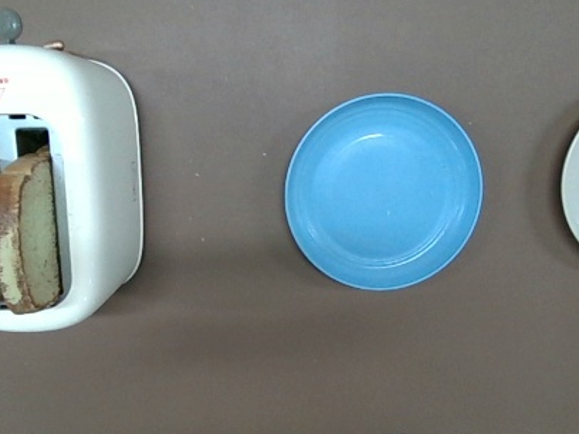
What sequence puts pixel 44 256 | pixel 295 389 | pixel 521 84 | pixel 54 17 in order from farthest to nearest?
1. pixel 295 389
2. pixel 521 84
3. pixel 54 17
4. pixel 44 256

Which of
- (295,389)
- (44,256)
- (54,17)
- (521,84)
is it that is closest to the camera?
(44,256)

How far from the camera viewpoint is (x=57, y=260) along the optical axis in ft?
1.359

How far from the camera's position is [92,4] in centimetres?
53.3

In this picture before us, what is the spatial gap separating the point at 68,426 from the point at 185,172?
32.2 cm

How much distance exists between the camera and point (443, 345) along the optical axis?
2.005ft

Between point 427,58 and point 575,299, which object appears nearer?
point 427,58

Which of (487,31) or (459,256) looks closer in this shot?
(487,31)

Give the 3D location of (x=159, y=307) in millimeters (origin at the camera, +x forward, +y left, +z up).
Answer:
(586, 141, -98)

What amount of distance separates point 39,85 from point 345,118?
0.286m

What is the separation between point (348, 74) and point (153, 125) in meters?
0.202

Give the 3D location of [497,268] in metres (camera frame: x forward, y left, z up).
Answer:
(0.600, -0.222, -0.056)

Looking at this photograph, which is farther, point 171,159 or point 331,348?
point 331,348

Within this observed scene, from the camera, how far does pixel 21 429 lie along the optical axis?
0.601 metres

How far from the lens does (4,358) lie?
586 millimetres

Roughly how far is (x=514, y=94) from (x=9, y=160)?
18.69 inches

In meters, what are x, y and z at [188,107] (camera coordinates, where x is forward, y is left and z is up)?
(0.554, 0.103, 0.111)

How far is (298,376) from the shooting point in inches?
23.92

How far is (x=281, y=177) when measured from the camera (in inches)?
22.49

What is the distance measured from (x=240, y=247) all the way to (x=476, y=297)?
26.0 cm

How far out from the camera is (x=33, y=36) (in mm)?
534

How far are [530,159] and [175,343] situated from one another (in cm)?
42.2

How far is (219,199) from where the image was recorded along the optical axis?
0.571 meters
